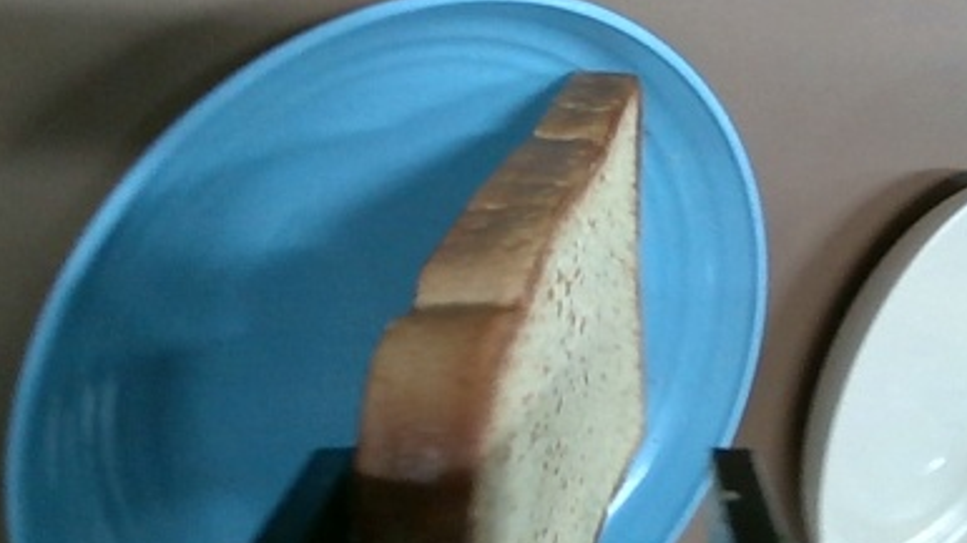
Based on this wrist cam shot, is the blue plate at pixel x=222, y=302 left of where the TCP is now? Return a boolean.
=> true
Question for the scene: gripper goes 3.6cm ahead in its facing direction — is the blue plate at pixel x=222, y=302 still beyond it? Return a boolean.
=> true
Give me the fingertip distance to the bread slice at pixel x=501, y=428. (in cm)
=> 3.0cm, roughly.
